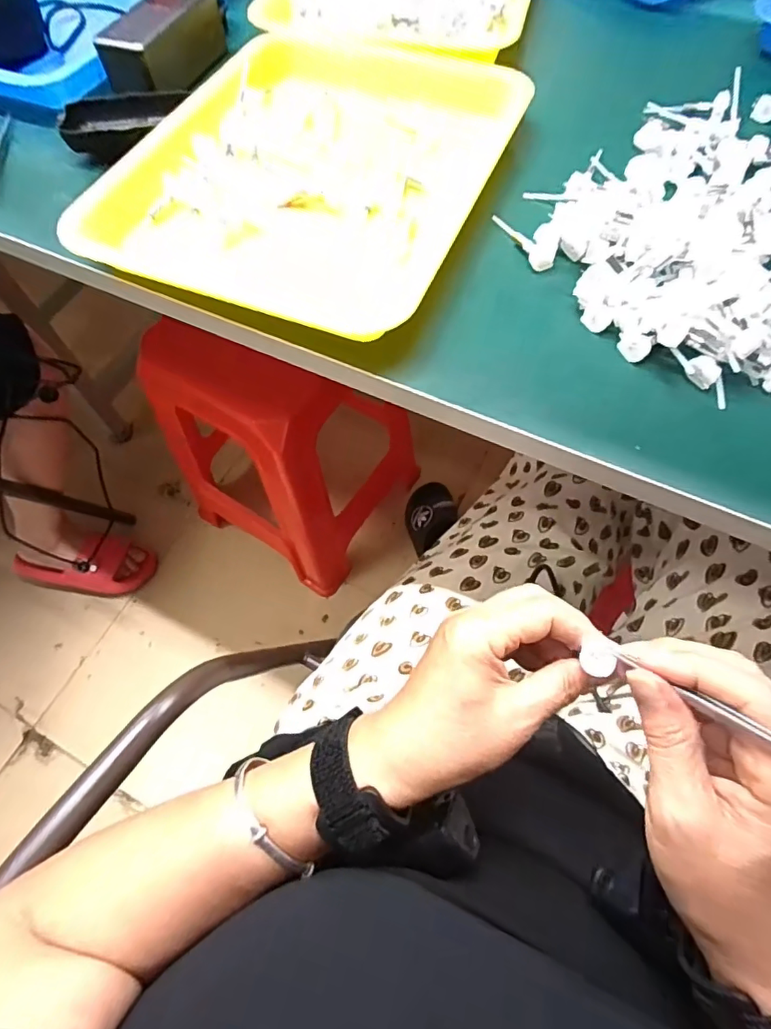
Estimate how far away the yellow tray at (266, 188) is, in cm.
40.5
